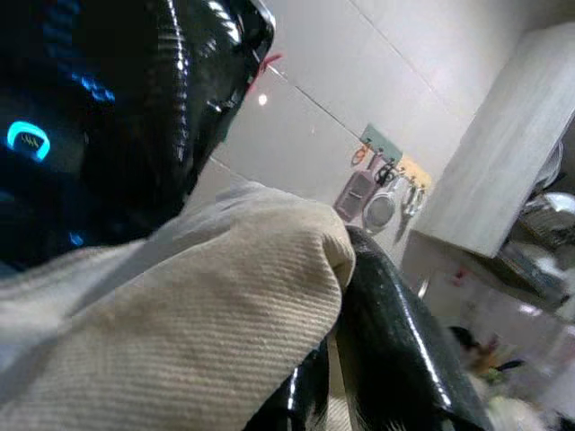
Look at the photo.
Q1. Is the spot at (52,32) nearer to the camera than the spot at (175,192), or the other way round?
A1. The spot at (52,32) is nearer.

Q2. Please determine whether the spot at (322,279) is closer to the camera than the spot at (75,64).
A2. yes

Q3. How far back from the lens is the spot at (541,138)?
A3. 42 inches from the camera.

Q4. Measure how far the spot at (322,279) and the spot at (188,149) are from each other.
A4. ~18 inches

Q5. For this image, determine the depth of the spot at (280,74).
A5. Somewhere near 38 inches.

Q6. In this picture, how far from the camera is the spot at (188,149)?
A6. The depth is 19 inches.

